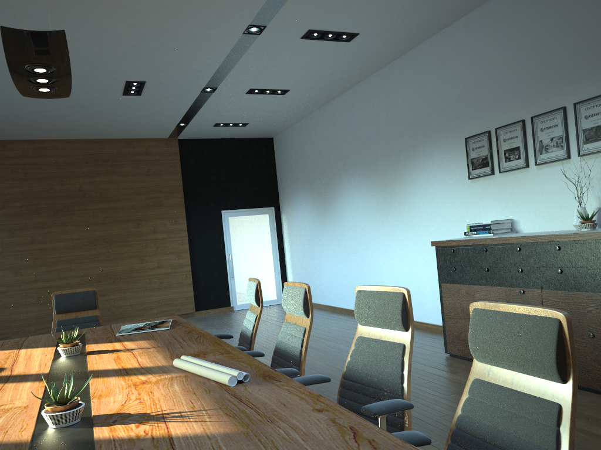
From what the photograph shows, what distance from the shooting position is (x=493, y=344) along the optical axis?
1651 mm

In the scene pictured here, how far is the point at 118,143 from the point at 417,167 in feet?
20.3

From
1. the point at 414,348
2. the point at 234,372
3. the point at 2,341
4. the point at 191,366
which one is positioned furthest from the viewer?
the point at 414,348

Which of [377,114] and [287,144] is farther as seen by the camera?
[287,144]

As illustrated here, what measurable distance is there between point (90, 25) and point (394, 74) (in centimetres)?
393

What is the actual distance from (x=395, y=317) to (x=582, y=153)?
3.27 m

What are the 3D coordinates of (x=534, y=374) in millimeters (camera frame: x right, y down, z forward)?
(687, 367, 1523)

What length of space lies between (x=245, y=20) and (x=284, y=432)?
4.84 meters

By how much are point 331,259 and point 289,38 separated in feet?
14.6

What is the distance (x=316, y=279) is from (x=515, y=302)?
19.1ft

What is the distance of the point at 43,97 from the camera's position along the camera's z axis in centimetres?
369

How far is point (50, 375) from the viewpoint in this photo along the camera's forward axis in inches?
109

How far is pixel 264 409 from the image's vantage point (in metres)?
1.84

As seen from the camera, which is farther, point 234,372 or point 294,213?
point 294,213

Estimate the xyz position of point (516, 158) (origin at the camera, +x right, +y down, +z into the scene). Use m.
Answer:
(2.22, -0.93, 5.33)

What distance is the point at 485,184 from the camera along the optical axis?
19.0ft

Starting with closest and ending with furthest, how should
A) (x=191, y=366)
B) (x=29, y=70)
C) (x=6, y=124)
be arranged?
(x=191, y=366) < (x=29, y=70) < (x=6, y=124)

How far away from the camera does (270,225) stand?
37.9 ft

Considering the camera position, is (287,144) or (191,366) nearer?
(191,366)

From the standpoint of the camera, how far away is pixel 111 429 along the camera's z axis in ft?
5.88

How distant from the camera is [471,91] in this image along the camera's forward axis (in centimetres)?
586

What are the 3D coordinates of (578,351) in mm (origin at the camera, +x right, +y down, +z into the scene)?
(2166, 803, 4052)

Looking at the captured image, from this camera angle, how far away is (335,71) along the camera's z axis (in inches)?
291
